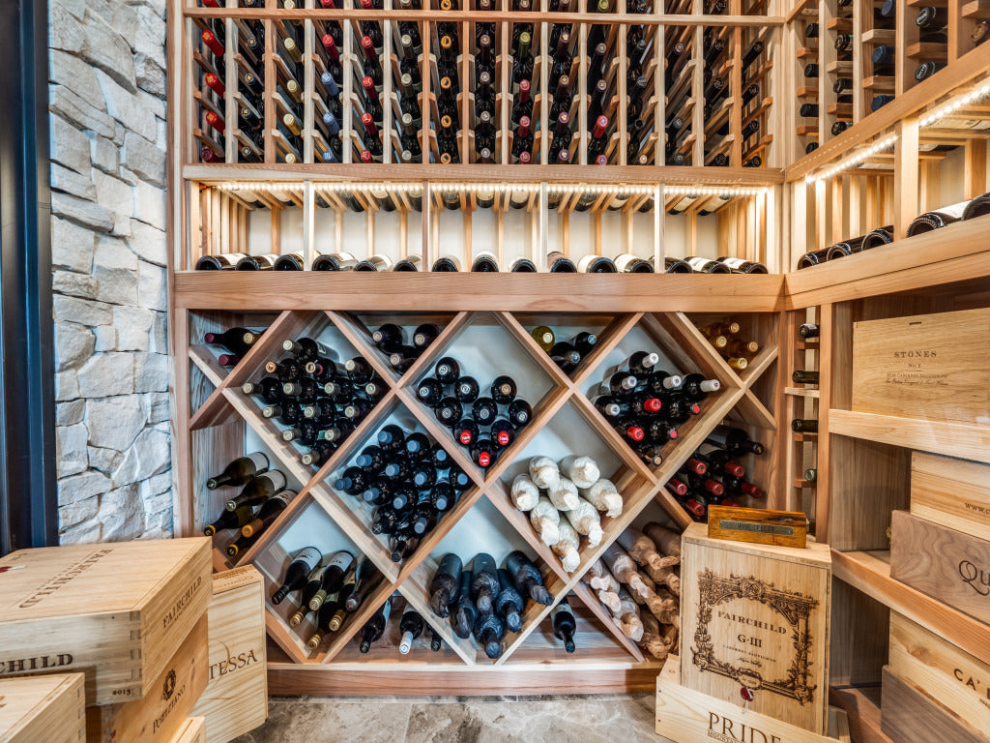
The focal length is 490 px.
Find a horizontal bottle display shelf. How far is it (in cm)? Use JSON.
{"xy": [481, 220], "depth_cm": 146.1}
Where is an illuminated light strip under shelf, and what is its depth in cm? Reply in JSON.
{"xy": [498, 189], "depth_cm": 128.1}
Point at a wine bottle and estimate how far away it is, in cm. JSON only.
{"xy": [240, 470], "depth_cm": 137.2}
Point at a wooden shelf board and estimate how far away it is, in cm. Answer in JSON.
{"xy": [470, 292], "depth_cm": 120.2}
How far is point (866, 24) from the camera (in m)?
1.08
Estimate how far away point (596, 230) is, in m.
1.45
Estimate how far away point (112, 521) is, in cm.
105.9
